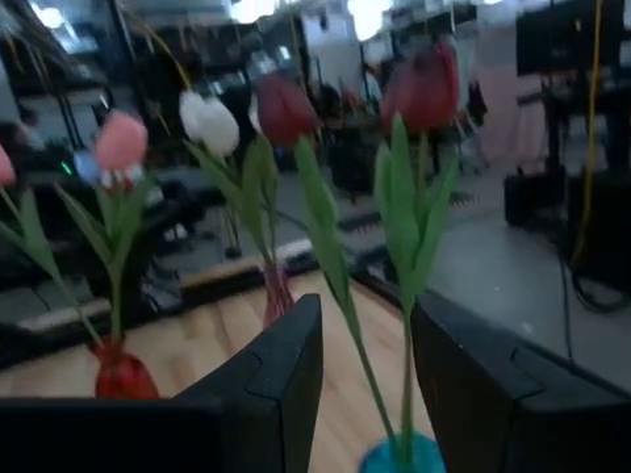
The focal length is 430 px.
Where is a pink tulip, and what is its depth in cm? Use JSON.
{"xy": [122, 139], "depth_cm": 34.2}
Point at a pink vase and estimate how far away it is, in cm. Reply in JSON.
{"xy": [280, 291], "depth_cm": 47.6}
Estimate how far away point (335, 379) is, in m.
0.493
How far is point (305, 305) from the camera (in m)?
0.096
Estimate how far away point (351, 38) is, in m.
5.077
